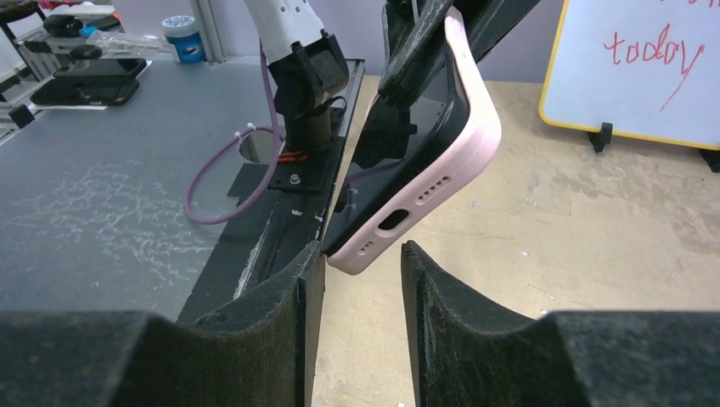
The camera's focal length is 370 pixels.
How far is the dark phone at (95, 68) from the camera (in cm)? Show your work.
Real size: about 14.9 cm
Opposite edges: (61, 68), (143, 68)
Size in pixels = 143 - 61 = 82 px
Distance = focal length * real size / size in pixels = 370 * 14.9 / 82 = 67.2 cm
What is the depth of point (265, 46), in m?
0.42
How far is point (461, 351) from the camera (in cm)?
5.5
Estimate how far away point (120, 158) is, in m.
0.51
